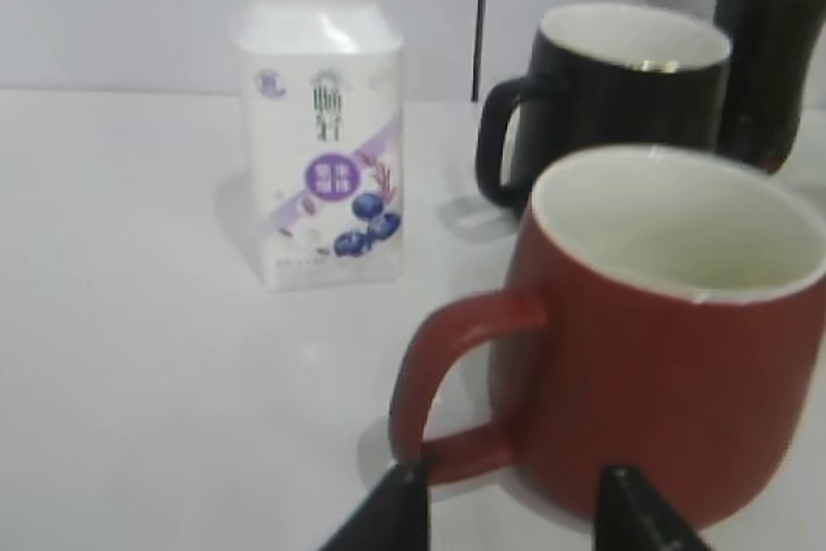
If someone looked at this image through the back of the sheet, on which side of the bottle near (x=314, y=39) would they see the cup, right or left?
left
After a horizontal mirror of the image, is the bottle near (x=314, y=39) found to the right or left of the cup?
right
